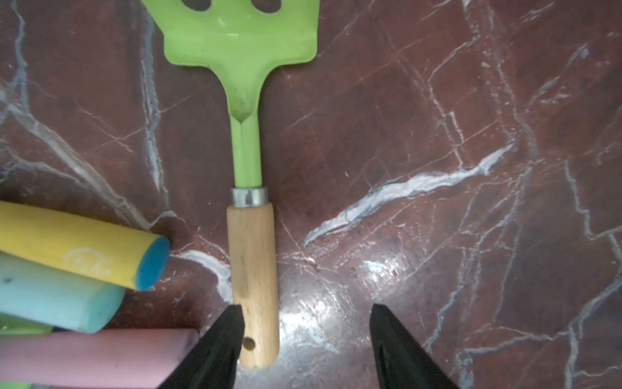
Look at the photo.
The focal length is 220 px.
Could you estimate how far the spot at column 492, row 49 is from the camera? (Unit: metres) I'd say 0.118m.
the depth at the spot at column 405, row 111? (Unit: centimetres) The depth is 12.1cm.
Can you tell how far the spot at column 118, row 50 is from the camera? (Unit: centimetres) Approximately 10.7cm.
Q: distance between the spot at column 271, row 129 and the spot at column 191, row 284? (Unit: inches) That's roughly 3.8in.
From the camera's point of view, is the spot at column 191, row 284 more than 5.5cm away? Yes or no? yes
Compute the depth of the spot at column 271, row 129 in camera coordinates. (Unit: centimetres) I'd estimate 11.8cm.
